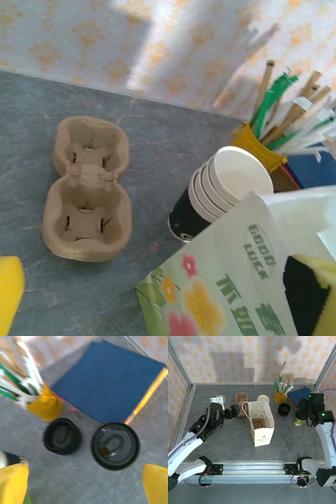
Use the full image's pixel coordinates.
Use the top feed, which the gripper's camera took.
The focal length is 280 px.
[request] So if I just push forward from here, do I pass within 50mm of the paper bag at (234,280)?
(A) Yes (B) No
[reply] B
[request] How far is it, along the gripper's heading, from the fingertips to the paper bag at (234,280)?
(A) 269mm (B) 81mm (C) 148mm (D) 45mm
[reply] B
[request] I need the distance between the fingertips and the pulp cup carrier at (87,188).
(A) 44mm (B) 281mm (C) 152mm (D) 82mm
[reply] B
